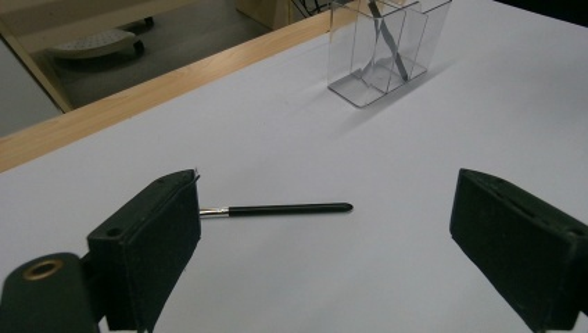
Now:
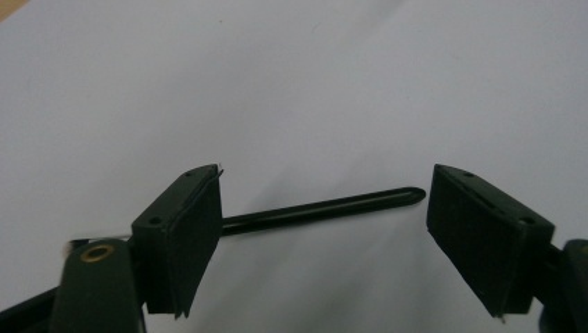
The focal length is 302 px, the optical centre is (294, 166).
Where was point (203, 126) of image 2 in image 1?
[247, 168]
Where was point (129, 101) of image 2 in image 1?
[210, 153]
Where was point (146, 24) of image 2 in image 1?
[225, 120]
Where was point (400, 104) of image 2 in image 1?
[346, 170]
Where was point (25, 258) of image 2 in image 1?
hidden
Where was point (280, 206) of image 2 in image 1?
[281, 207]
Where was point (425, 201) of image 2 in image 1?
[352, 213]
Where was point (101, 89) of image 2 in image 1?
[197, 145]
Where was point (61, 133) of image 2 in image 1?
[172, 162]
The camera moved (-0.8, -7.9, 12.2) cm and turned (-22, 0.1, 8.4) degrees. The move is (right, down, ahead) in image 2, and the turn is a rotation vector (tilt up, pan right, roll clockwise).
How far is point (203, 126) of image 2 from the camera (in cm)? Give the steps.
In image 1: (247, 168)
Lens distortion: small
Without the rotation = (247, 168) rotated by (22, -0.1, -8.4) degrees = (235, 54)
Shift in y = 54 - 126 = -72 px
Pixels from centre = 54 - 166 = -112 px
Depth = (focal length × move down - pixels from centre × move ahead) / shift = (302 × (-7.9) - (-112) × 12.2) / (-72) = (-2385.8 - (-1366.4)) / (-72) = -1019.4 / (-72) = 14.2 cm
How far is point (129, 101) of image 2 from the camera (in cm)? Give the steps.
In image 1: (210, 153)
Lens distortion: small
Without the rotation = (210, 153) rotated by (22, -0.1, -8.4) degrees = (192, 43)
Shift in x = 192 - 129 = 63 px
Pixels from centre = 192 - 294 = -102 px
Depth = (focal length × move right - pixels from centre × move ahead) / shift = (302 × (-0.8) - (-102) × 12.2) / 63 = (-241.6 - (-1244.4)) / 63 = 1002.8 / 63 = 15.9 cm
